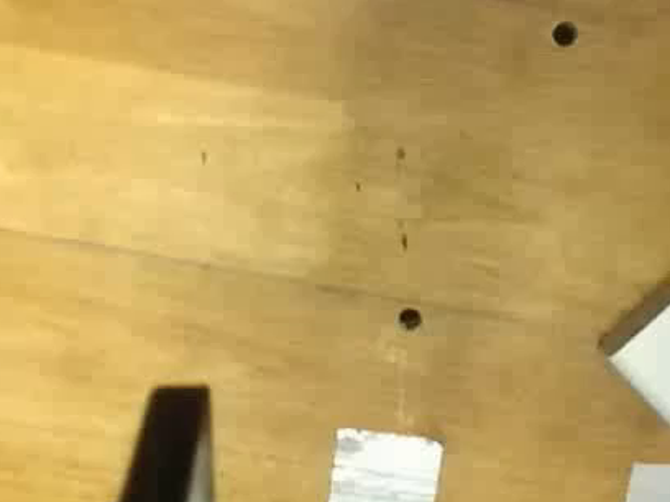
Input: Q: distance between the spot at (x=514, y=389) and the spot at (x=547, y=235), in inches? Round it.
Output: around 3 in
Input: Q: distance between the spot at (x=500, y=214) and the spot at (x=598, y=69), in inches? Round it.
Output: around 3 in
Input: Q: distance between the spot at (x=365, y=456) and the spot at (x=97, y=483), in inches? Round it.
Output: around 5 in
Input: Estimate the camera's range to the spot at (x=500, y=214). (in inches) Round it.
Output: around 20 in
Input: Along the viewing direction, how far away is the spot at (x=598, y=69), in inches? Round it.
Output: around 20 in
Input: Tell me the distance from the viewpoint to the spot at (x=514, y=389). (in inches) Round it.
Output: around 21 in
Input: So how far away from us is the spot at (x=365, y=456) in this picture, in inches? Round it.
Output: around 21 in
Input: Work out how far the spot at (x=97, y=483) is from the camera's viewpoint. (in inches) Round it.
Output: around 22 in
